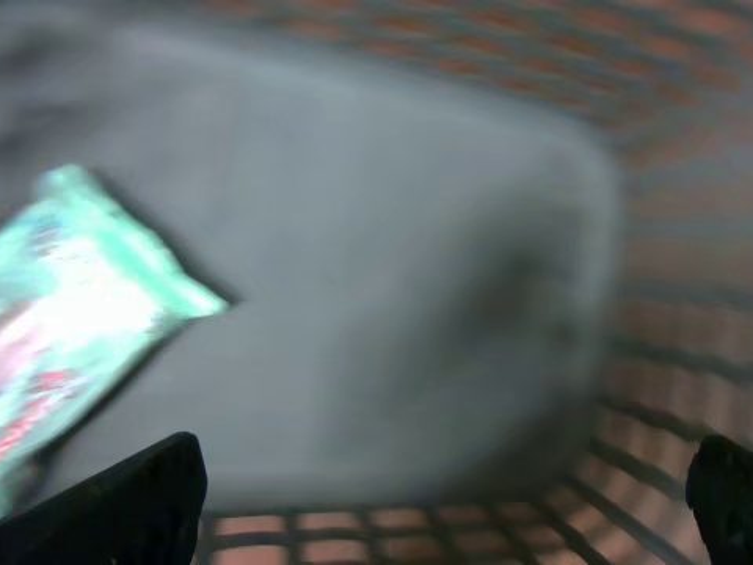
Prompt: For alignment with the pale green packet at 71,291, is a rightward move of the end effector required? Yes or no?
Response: No

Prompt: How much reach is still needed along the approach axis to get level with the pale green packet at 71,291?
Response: ~11.0 centimeters

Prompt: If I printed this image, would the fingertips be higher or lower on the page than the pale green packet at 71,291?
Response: Lower

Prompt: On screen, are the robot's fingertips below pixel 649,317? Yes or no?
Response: Yes

